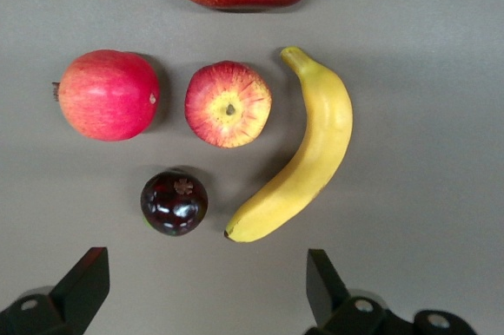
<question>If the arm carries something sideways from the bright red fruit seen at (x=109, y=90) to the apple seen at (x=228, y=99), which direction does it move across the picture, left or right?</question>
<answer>right</answer>
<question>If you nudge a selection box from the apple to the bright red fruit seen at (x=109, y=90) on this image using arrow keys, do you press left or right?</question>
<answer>left</answer>
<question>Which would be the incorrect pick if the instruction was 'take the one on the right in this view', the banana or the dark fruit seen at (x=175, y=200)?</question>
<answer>the dark fruit</answer>
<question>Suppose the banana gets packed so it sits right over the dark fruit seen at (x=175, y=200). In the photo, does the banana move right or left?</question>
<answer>left</answer>
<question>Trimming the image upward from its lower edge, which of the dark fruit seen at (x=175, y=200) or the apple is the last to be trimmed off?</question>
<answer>the apple</answer>
